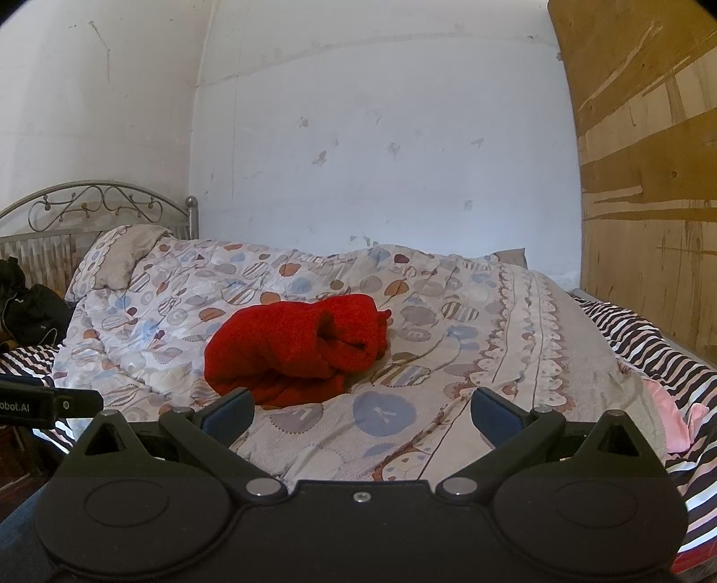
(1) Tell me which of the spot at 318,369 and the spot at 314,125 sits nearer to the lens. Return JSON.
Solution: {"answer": "spot at 318,369"}
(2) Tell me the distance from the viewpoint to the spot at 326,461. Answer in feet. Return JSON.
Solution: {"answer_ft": 0.9}
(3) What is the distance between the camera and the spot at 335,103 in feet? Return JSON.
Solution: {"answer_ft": 5.2}
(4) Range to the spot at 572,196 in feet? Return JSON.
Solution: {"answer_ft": 4.4}
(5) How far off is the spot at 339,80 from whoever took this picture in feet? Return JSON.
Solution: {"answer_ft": 5.1}
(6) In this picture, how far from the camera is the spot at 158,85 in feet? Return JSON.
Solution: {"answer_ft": 4.7}
